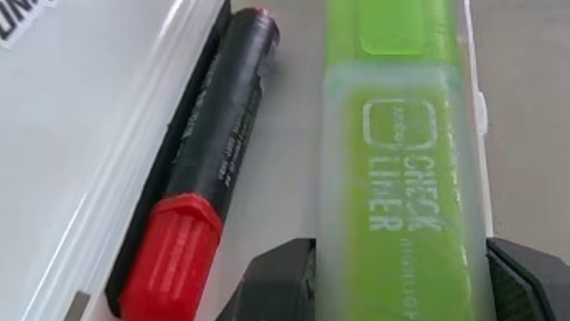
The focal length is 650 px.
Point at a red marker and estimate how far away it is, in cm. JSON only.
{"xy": [162, 293], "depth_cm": 14.9}
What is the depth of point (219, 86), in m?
0.194
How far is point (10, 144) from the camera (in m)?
0.142
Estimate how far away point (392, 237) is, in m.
0.092
